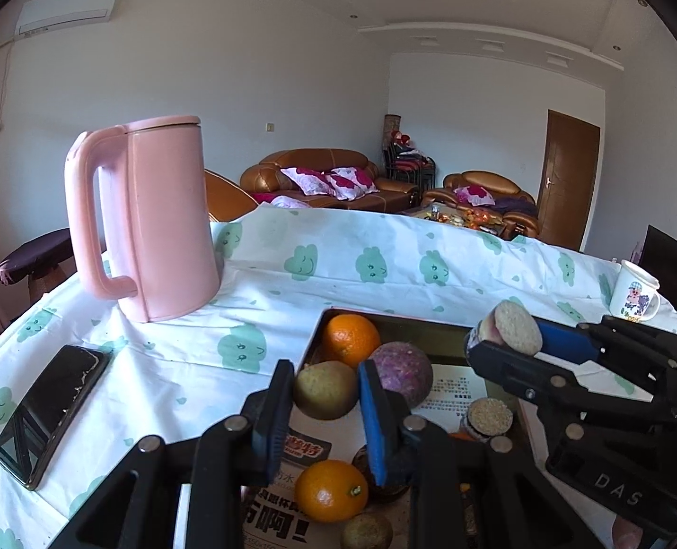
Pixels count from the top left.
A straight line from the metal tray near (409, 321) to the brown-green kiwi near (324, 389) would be 0.143 m long.
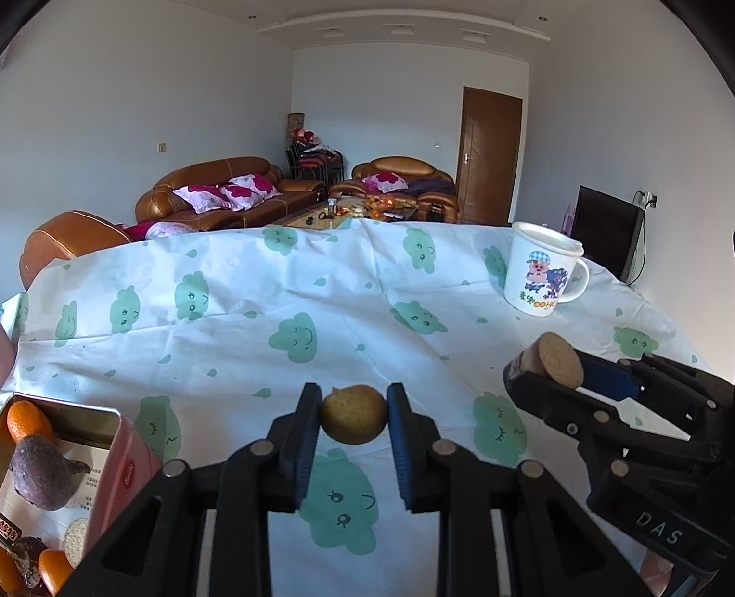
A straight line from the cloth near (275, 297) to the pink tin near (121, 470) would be 0.239 m long.
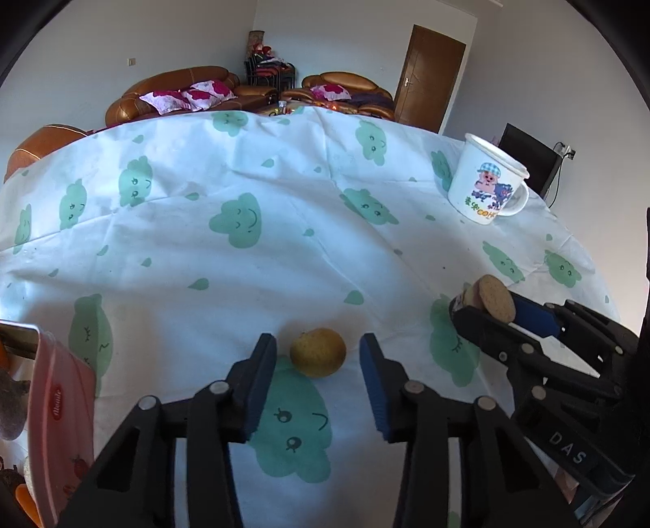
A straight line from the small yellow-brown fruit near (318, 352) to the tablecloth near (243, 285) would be 0.069 m long.
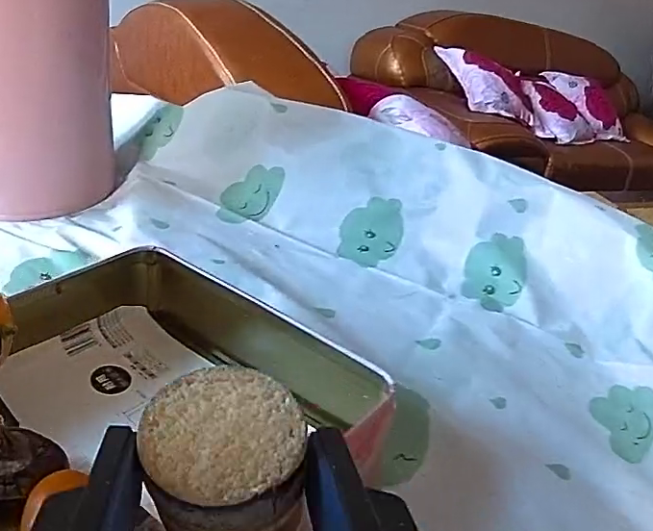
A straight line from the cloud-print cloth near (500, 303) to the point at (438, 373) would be 0.096 m long.
